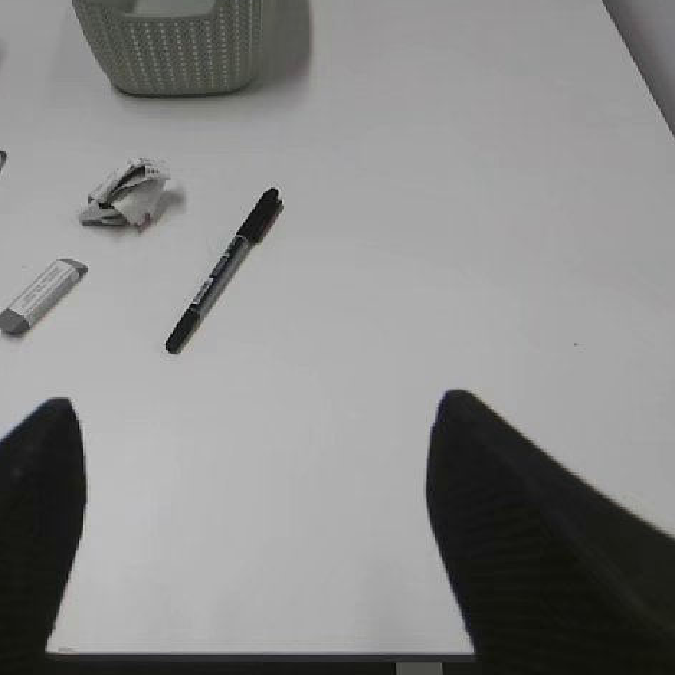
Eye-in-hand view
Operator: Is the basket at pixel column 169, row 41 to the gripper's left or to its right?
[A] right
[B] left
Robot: B
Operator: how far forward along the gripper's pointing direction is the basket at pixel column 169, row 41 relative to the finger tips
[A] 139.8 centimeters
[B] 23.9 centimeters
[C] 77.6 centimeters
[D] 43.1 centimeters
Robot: D
